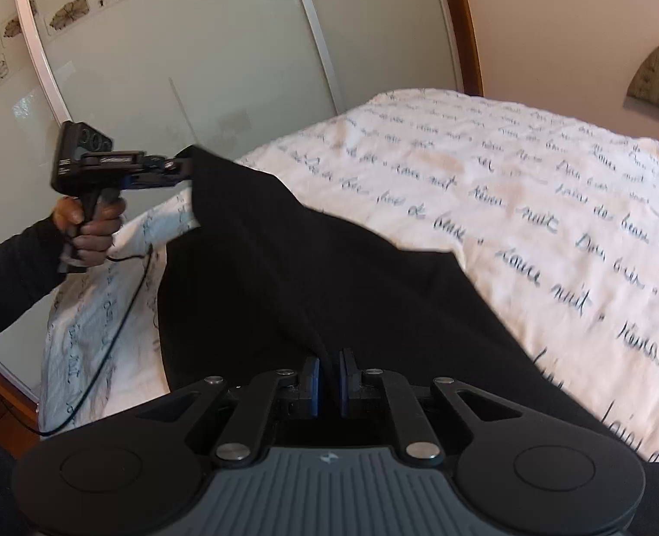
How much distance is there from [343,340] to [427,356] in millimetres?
52

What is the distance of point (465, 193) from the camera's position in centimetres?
32.1

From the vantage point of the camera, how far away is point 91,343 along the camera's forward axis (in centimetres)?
27.8

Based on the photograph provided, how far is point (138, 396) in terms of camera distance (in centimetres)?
21.9

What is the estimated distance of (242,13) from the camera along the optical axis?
26.91 inches

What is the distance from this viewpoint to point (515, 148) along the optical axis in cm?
37.2

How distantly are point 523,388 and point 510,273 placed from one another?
0.114 metres

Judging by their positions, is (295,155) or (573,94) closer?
(295,155)

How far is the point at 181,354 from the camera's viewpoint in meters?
0.229

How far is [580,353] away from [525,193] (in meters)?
0.196

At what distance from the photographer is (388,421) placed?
2.74 inches

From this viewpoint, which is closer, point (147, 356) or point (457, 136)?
point (147, 356)

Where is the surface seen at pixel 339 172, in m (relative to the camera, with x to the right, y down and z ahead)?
(0.013, -0.131, 0.431)

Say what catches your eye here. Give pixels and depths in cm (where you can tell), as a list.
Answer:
- black cable [123,320]
- black pants [332,272]: 24.4 cm
- white bedsheet [527,185]: 30.2 cm

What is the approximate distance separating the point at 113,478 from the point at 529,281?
10.41 inches

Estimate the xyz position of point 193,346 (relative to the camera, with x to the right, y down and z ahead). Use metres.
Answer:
(-0.106, 0.060, 0.231)

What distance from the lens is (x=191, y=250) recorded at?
1.161ft

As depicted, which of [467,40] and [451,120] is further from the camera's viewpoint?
[467,40]
